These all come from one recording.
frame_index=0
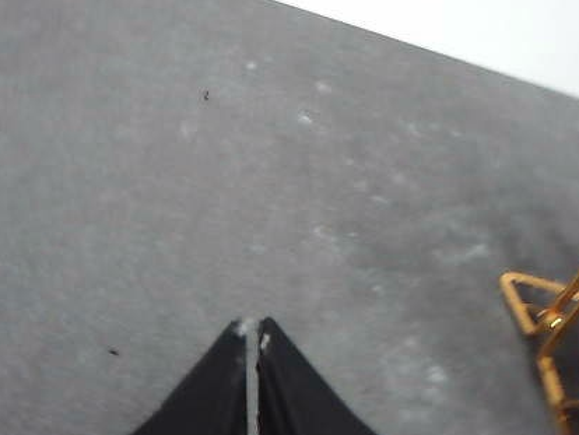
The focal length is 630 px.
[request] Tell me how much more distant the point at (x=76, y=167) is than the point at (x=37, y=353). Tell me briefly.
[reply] Approximately 99 mm.
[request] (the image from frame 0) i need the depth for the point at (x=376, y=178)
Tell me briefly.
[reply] Roughly 454 mm.
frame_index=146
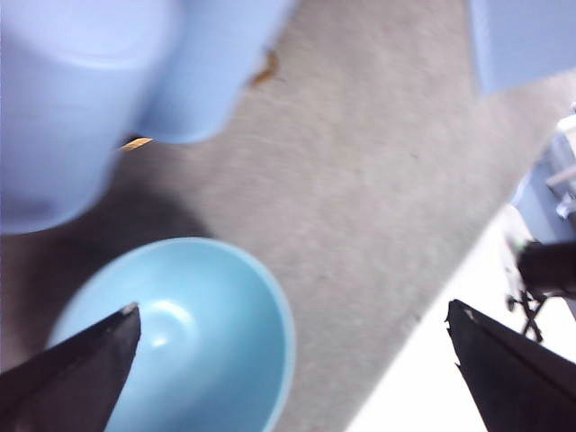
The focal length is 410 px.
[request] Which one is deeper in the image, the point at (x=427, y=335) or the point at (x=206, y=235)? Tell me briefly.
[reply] the point at (x=427, y=335)
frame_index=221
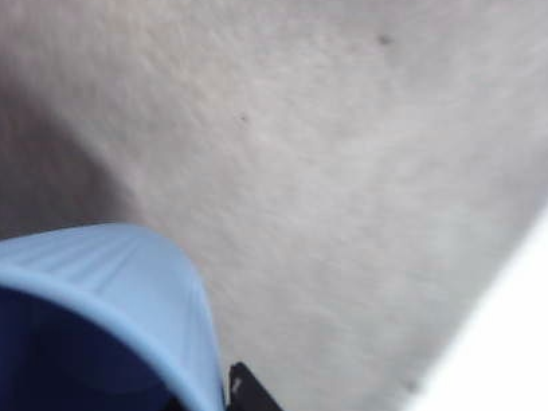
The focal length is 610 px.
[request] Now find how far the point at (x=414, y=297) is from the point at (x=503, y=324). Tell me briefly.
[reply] I'd say 56 mm.
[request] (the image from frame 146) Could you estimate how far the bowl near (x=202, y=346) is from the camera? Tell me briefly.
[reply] Roughly 251 mm.
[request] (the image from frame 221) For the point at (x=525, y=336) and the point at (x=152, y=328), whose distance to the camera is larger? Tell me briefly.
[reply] The point at (x=525, y=336) is further.
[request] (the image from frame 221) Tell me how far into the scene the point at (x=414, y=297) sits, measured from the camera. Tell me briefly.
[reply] Maybe 293 mm.
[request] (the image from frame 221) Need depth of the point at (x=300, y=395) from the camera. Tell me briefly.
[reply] The camera is 265 mm from the point at (x=300, y=395).
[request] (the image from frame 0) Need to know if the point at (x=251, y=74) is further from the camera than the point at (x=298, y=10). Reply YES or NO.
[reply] NO
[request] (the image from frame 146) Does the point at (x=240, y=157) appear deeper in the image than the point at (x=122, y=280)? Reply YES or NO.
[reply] YES
